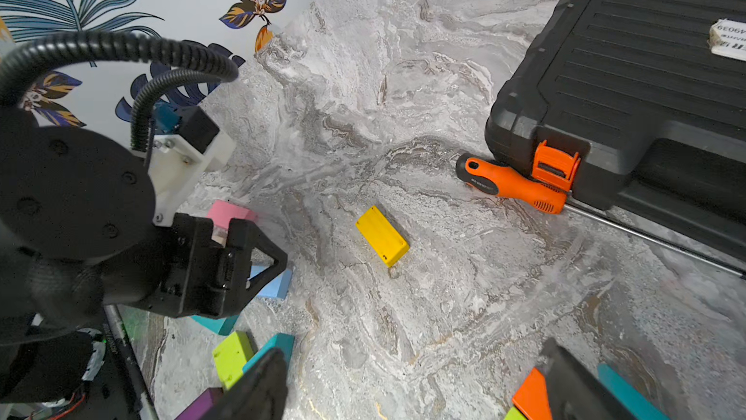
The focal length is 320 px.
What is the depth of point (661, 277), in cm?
26.8
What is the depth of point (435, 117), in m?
0.408
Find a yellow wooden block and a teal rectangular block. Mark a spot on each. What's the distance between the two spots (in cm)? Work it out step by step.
Yellow wooden block: at (375, 228), depth ~ 33.9 cm
Teal rectangular block: at (282, 338), depth ~ 30.2 cm
Offset in the image plane ~ 12.2 cm
Depth offset = 33.9 - 30.2 = 3.7 cm
Distance = sqrt(offset in the image plane**2 + depth offset**2) = sqrt(12.2**2 + 3.7**2) = 12.7 cm
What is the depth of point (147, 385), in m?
0.331
